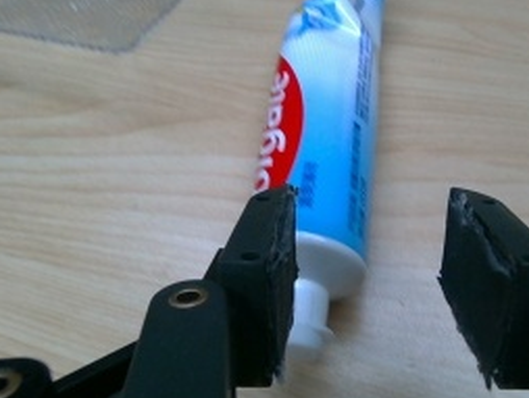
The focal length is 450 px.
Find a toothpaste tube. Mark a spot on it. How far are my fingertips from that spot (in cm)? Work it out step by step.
Where the fingertips would meet: at (370, 234), depth ≈ 11.2 cm
Toothpaste tube: at (317, 138), depth ≈ 14.6 cm
Ahead = object depth - fingertip depth = 14.6 - 11.2 = 3.4 cm
Right of the fingertips ≈ -1.4 cm
Down from the fingertips ≈ -2.9 cm
Straight-line distance = √(ahead² + right² + down²) = √(3.4² + (-1.4)² + (-2.9)²) = 4.7 cm
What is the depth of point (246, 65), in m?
0.224
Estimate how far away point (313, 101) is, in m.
0.158
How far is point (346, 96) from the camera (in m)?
0.163
